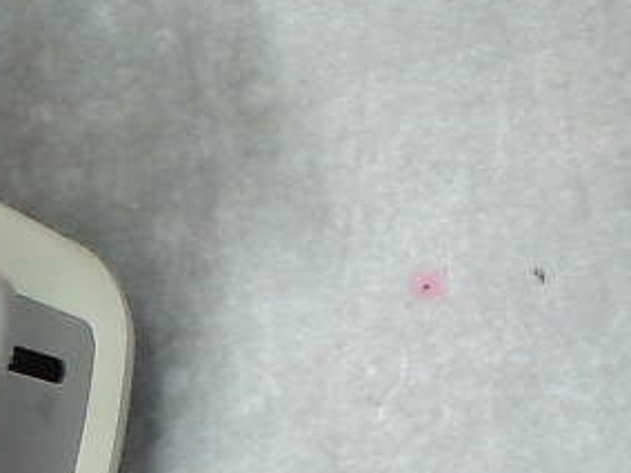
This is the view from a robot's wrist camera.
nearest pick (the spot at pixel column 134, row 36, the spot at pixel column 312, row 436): the spot at pixel column 312, row 436
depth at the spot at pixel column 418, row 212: 341 millimetres
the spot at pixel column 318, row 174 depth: 357 millimetres
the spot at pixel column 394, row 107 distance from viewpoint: 355 millimetres
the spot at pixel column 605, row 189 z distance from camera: 323 millimetres
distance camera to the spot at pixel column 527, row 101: 340 millimetres
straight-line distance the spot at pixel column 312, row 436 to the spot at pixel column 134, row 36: 172 millimetres
